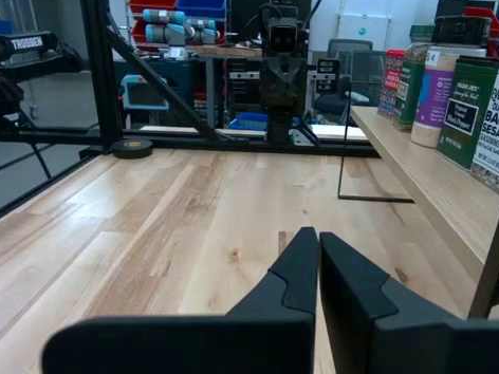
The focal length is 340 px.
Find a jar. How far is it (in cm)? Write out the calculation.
Location: (422, 30)
Edges: (400, 129), (424, 24)
Size in the image = sqrt((424 - 400)^2 + (129 - 24)^2) = 108 px
Actual size ≈ 10.5 cm
Depth = focal length * actual size / size in the image = 340 * 10.5 / 108 = 33.1 cm
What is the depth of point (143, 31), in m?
2.36
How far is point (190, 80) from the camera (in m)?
2.62
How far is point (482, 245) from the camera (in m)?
0.17
